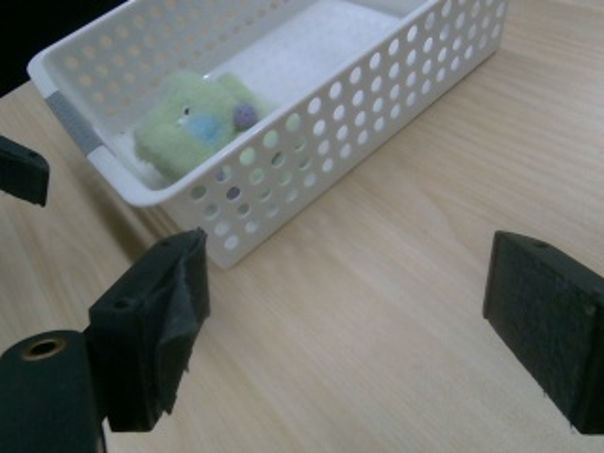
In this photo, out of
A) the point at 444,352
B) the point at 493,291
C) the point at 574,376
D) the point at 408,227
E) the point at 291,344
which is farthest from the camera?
the point at 408,227

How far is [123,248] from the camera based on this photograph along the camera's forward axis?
0.284 metres

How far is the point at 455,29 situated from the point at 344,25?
0.482 feet

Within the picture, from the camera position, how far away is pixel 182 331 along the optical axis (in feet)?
0.255

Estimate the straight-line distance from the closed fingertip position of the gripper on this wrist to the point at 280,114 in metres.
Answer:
0.108

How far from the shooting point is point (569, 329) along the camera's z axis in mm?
72

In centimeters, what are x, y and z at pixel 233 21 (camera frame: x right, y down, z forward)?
(-6.2, -18.5, 37.0)

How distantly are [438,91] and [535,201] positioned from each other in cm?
10.3

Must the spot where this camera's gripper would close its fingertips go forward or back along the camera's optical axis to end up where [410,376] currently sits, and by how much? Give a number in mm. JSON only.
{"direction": "forward", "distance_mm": 82}

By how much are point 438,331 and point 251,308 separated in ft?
0.334

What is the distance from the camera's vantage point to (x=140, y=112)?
36.3cm

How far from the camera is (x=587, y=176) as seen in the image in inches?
9.07

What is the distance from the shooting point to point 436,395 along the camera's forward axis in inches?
7.35

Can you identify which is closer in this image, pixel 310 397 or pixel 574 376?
pixel 574 376

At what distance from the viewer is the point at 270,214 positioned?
0.806 feet

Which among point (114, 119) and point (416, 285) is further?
point (114, 119)

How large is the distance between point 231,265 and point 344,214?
7.6 centimetres

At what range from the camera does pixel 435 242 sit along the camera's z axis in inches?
9.07

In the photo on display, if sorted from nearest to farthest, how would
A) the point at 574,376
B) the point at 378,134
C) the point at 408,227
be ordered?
the point at 574,376 → the point at 408,227 → the point at 378,134

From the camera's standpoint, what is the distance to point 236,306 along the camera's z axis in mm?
238

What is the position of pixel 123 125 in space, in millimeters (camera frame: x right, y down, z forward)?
(-155, -88, 358)

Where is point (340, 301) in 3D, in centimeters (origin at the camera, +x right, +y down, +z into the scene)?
(2.1, 4.1, 22.5)

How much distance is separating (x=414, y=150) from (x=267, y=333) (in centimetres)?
15.2

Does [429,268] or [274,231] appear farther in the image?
[274,231]

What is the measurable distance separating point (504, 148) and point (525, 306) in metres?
0.200

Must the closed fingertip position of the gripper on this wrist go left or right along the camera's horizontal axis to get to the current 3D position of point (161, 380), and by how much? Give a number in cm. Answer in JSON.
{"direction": "left", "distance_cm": 3.5}

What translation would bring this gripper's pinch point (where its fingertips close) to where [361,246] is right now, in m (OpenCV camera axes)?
(0.024, 0.005, 0.128)
